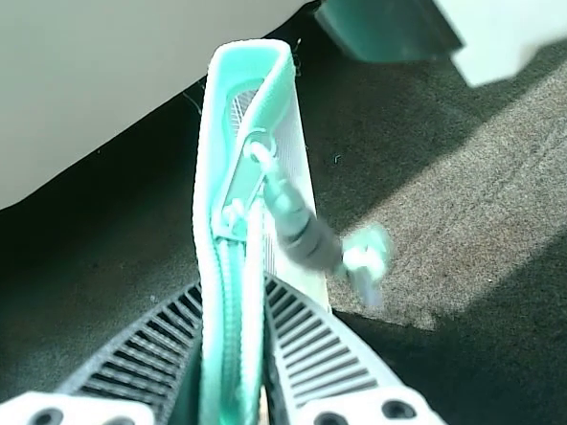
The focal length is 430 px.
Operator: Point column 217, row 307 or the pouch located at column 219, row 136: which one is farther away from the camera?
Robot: the pouch located at column 219, row 136
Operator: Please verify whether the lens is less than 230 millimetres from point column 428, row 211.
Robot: no
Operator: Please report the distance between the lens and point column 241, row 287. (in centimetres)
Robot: 11.3 centimetres
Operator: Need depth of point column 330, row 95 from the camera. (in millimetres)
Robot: 426 millimetres
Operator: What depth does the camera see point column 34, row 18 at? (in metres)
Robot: 0.351 metres
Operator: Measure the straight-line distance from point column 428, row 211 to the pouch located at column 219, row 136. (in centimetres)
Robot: 24.5 centimetres
